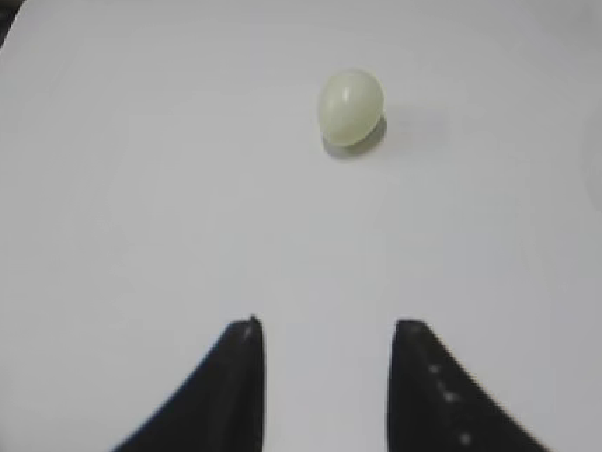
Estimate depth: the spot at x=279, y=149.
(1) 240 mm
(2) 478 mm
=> 2
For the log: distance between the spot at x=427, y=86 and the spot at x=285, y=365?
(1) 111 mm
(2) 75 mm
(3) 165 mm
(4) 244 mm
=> 4
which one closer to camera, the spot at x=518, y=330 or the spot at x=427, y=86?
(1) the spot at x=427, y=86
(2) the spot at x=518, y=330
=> 2
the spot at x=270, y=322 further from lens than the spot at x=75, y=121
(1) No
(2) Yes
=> 1
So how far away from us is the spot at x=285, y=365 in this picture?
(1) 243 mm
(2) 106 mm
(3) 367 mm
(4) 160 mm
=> 3
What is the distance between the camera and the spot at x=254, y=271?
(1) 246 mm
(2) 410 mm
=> 2
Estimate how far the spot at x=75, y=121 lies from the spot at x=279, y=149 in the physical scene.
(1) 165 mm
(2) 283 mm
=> 1
